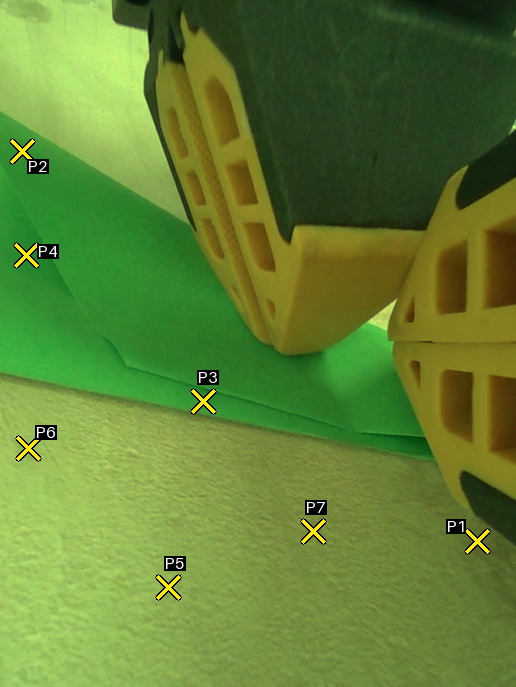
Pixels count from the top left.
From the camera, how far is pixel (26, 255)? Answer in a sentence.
I'd estimate 9.9 cm.
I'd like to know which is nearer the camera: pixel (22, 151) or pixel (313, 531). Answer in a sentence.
The nearer one is pixel (313, 531).
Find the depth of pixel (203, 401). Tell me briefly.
Depth: 8.8 cm.
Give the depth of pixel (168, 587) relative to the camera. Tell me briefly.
Around 6.5 cm.
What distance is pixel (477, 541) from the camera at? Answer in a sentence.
It's about 8.0 cm away.
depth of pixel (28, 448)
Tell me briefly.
7.5 cm, roughly.
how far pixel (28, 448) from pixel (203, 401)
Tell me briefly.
Best guess: 3.3 cm.
